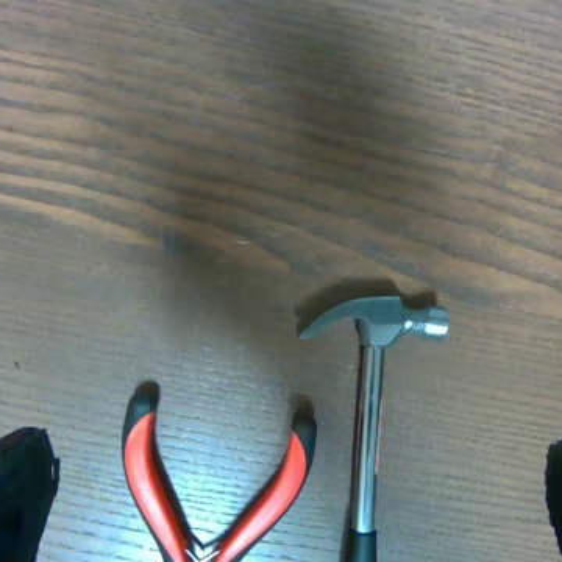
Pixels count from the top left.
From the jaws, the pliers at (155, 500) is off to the left as seen in the photo.
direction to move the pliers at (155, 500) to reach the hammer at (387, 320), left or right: right
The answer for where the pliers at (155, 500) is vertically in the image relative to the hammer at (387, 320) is down.
